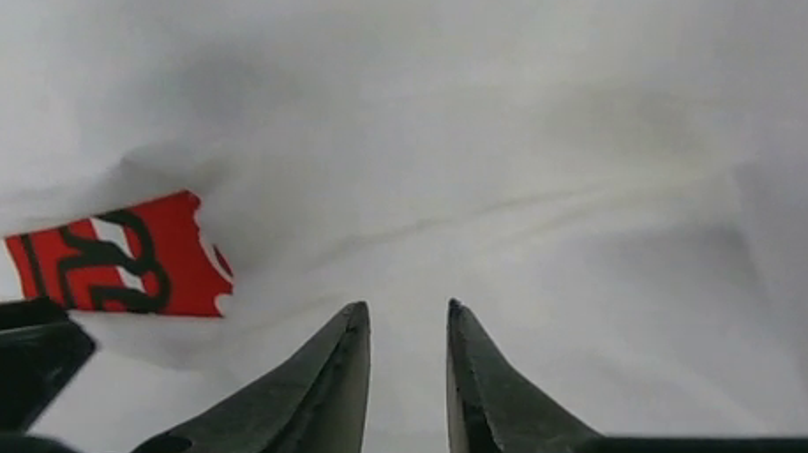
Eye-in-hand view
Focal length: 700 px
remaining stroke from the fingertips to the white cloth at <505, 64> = 9.3 cm
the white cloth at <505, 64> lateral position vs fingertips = Right 2.7 cm
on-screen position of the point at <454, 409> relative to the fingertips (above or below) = Below
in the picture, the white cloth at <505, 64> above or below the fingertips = Above
